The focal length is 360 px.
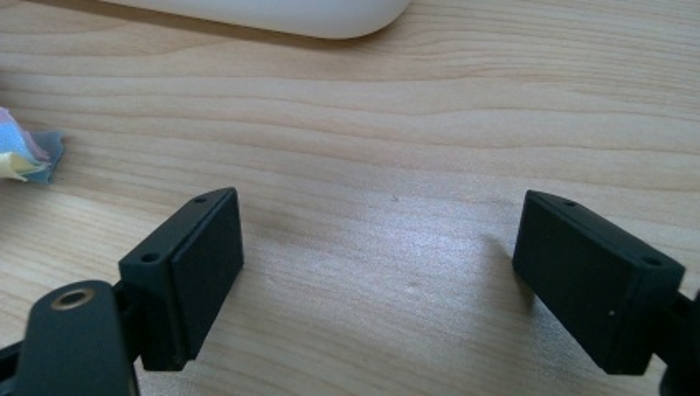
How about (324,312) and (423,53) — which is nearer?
(324,312)

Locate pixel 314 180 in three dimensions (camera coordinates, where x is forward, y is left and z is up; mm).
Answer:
(113, 11, 5)

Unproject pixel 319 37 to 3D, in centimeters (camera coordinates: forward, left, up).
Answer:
(13.6, 1.1, 6.1)

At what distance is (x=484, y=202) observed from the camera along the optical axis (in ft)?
0.362

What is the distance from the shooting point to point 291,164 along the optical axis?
0.116m

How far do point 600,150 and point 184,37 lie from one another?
6.32 inches

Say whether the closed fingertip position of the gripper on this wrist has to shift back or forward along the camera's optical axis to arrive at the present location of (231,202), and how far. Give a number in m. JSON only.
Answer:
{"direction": "back", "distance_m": 0.030}

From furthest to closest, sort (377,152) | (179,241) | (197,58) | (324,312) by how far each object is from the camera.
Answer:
(197,58) → (377,152) → (324,312) → (179,241)

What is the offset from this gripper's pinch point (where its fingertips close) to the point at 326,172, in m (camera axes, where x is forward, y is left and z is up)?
(0.003, 0.016, 0.015)

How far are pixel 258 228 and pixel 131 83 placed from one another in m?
0.079

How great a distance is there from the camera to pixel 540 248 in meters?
0.081

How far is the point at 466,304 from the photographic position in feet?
0.315

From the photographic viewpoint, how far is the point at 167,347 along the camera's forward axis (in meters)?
0.061

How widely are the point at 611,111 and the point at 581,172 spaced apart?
0.105ft

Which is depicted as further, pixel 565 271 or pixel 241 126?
pixel 241 126

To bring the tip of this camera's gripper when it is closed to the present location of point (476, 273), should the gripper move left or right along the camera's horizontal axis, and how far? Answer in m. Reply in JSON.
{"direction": "right", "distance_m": 0.027}

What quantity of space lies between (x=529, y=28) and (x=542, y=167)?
0.070 meters

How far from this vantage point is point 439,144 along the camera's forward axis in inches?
4.73

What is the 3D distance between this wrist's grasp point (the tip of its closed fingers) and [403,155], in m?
0.023

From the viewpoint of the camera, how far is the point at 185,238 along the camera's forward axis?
0.215 ft

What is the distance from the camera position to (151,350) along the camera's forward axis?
0.198ft

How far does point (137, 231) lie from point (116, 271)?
0.040 feet

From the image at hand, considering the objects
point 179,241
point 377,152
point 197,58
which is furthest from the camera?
point 197,58

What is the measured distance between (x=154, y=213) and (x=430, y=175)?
0.281ft

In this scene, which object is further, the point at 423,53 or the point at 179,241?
the point at 423,53

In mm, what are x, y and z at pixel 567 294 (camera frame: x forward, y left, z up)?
(70, -43, -19)

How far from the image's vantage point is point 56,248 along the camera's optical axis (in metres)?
0.103
